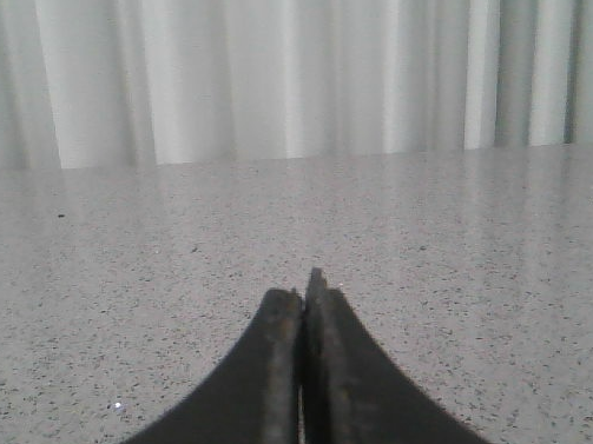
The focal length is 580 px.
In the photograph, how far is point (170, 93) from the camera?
29.04 inches

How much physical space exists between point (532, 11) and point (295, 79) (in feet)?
1.032

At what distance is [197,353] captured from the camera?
0.326m

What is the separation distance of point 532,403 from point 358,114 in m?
0.544

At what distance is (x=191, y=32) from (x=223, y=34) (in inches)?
1.59

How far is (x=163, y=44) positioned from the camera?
71.8 cm

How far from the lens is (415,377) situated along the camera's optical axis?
0.964 ft

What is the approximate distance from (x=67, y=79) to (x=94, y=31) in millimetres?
71

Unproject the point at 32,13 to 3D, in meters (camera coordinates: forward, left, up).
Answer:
(0.719, 0.328, 0.259)

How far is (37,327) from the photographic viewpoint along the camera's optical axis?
36.7 centimetres

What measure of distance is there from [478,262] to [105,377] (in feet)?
0.856

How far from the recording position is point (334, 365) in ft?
0.292

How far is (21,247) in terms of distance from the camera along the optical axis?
0.503 meters

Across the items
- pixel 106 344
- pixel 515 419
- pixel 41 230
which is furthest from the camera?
pixel 41 230

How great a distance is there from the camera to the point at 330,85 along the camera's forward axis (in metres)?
0.753

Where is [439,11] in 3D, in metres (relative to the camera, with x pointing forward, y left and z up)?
(0.728, -0.182, 0.269)

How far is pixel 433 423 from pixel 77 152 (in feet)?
2.537

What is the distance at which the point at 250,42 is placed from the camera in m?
0.732

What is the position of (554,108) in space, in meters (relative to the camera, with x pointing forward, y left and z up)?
(0.754, -0.339, 0.149)

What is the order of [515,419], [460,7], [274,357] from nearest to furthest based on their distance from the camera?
1. [274,357]
2. [515,419]
3. [460,7]

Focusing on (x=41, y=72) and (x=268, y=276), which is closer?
(x=268, y=276)

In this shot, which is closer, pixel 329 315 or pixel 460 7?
pixel 329 315

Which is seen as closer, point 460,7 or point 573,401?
point 573,401
